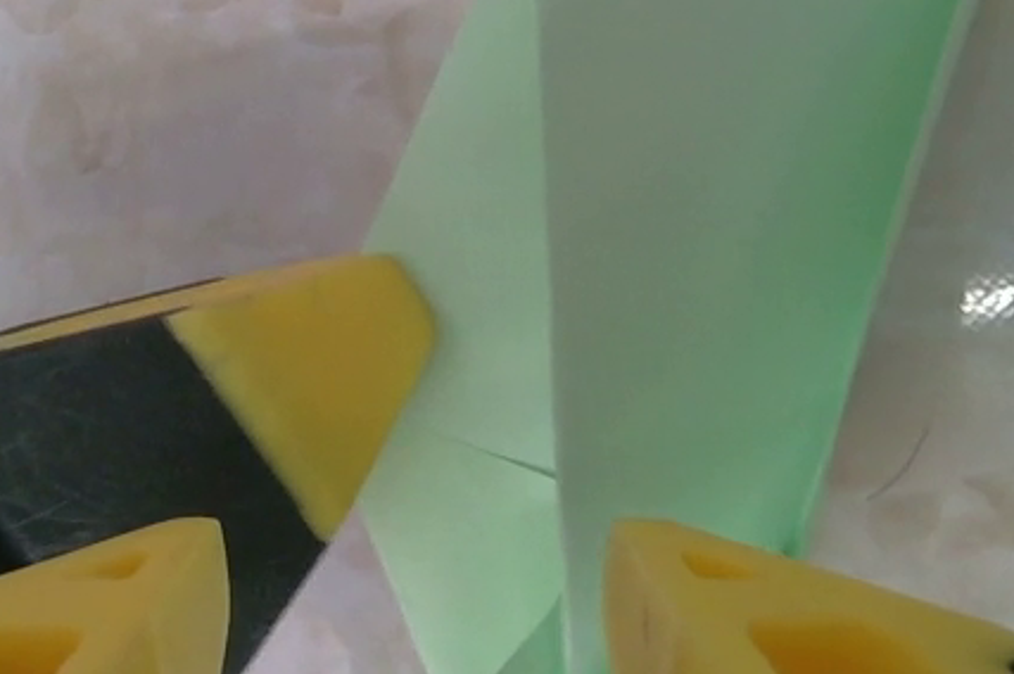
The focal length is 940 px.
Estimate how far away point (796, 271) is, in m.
0.135
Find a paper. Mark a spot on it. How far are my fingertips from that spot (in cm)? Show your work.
Where the fingertips would meet: pixel (418, 562), depth ~ 9.3 cm
Paper: pixel (751, 34), depth ~ 13.8 cm
Ahead = object depth - fingertip depth = 13.8 - 9.3 = 4.5 cm
Right of the fingertips ~ 5.0 cm
Down from the fingertips ~ -6.1 cm
Total distance = sqrt(ahead**2 + right**2 + down**2) = sqrt(4.5**2 + 5.0**2 + (-6.1)**2) = 9.1 cm
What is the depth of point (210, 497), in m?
0.107
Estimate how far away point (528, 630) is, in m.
0.162
